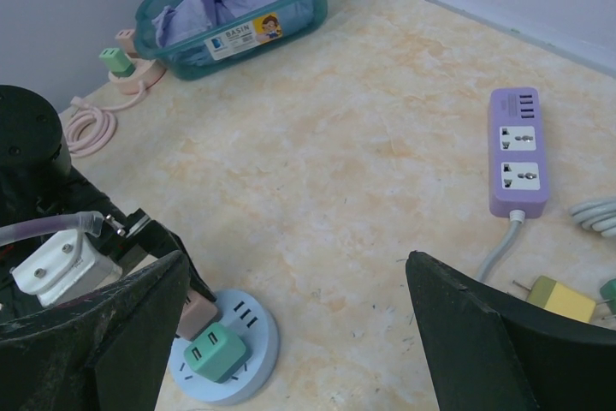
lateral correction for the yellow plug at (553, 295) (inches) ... 8 to the right
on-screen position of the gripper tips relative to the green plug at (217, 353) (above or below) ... above
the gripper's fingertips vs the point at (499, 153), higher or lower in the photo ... lower
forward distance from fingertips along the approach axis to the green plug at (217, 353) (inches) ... 1
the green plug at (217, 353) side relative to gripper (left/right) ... left
